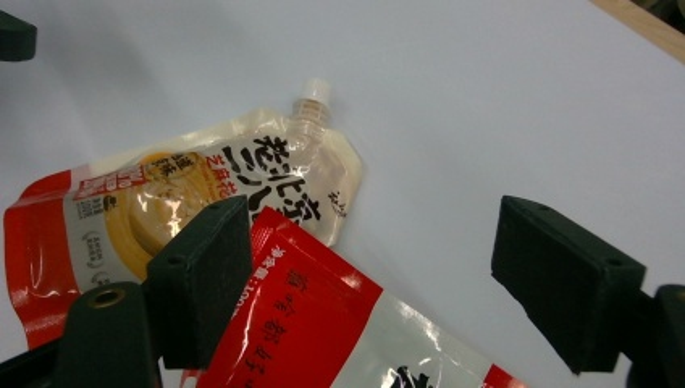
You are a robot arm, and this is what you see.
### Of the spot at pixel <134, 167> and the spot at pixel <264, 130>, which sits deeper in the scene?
the spot at pixel <264, 130>

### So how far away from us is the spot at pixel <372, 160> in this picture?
approx. 20.7 cm

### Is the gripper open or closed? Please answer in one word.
Open

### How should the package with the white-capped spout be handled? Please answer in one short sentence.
It should be grasped gently by its body, without squeezing hard or twisting the cap.

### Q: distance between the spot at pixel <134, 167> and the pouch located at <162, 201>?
approx. 3.0 cm

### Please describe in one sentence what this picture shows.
Two flexible packages with red sections and Chinese lettering lie on a white surface, with the dark jaws of a gripper visible in the foreground.

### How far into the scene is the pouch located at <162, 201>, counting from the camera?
approx. 16.1 cm

